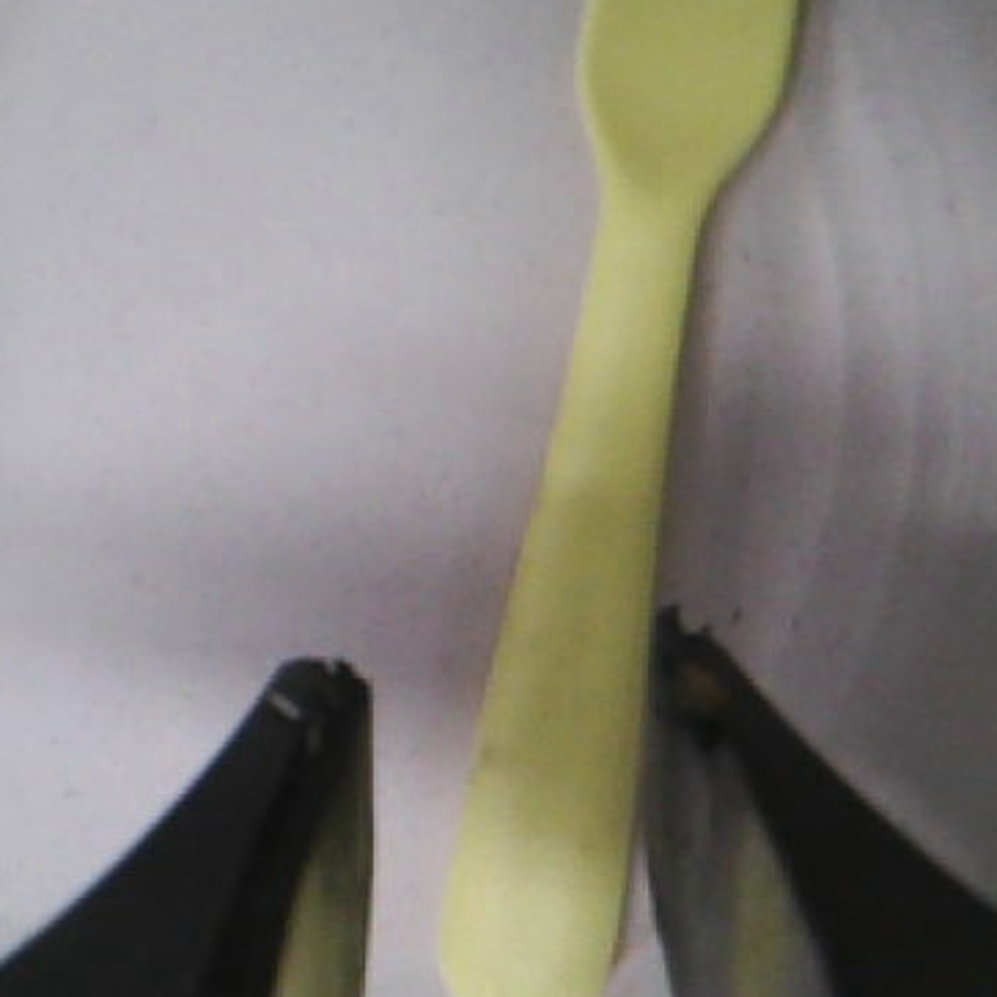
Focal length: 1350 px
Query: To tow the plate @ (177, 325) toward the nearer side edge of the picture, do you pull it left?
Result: yes
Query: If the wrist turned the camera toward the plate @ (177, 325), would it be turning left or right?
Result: left
